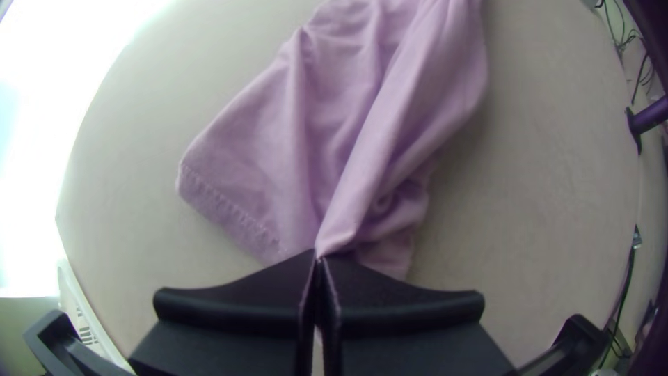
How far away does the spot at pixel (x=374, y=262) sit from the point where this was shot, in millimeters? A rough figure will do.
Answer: Maybe 112 millimetres.
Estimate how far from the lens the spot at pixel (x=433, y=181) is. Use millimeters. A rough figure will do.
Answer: It's 132 millimetres away.
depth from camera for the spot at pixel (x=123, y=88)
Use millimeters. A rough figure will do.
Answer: The spot at pixel (x=123, y=88) sits about 213 millimetres away.
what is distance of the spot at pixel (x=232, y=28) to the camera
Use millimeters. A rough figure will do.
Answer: It's about 183 millimetres away.
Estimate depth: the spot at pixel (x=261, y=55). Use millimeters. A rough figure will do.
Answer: About 170 millimetres from the camera.
